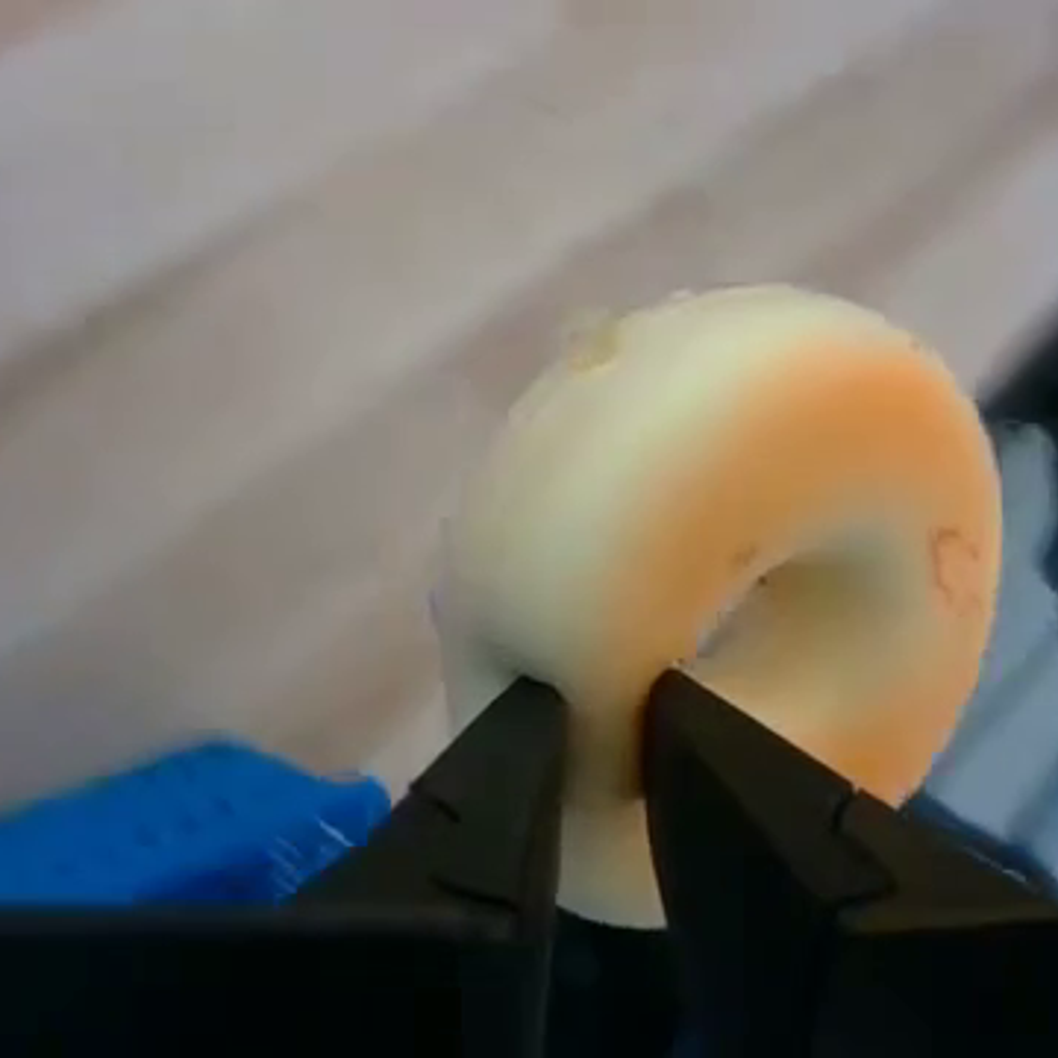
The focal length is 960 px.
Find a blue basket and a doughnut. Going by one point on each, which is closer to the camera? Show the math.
Blue basket: pixel (210, 827), depth: about 17.5 cm
Doughnut: pixel (721, 524), depth: about 10.1 cm
Comparison: 10.1 < 17.5
Closer: doughnut
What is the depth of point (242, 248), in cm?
19.2
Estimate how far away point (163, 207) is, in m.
0.181
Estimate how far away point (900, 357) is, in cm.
11.0
